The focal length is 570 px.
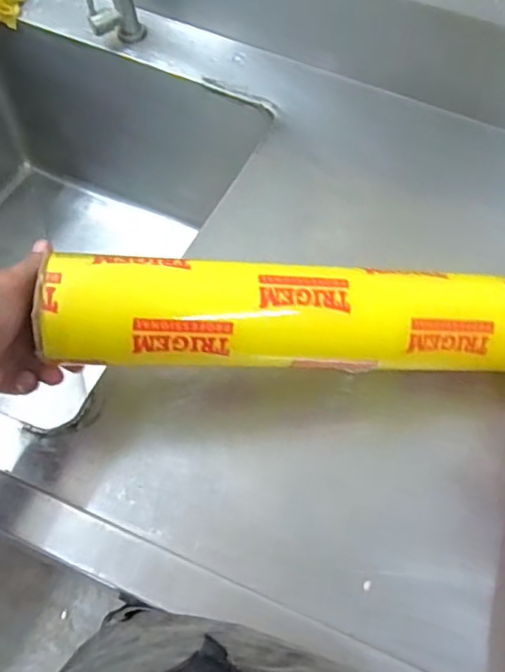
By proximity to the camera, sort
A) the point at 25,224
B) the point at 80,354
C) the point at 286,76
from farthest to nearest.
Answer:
the point at 25,224 > the point at 286,76 > the point at 80,354

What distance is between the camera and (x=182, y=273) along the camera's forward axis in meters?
0.471

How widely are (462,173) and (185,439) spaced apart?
46.3cm

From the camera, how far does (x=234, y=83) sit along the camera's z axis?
78.0 cm

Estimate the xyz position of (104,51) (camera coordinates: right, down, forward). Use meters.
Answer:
(-0.219, -0.424, 0.854)

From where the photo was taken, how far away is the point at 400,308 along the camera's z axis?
48.4 centimetres

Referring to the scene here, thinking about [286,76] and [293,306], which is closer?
[293,306]

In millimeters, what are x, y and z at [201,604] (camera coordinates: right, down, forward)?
(-38, 204, 446)

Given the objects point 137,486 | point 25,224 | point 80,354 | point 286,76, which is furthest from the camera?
point 25,224

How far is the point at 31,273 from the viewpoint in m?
0.452

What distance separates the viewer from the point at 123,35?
81.1 cm

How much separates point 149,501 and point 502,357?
0.336m

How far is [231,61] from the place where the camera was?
31.16 inches

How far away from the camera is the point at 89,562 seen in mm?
449

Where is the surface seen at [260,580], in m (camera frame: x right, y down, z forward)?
(0.007, 0.197, 0.470)

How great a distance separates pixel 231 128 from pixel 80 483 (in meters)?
0.656

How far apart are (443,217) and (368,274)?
0.225 m

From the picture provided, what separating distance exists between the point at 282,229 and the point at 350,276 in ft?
0.638

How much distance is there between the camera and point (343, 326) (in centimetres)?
47.8

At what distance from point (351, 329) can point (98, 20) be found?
58.5cm

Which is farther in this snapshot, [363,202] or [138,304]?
[363,202]

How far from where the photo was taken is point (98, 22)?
2.533 feet

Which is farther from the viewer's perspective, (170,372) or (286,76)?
(286,76)
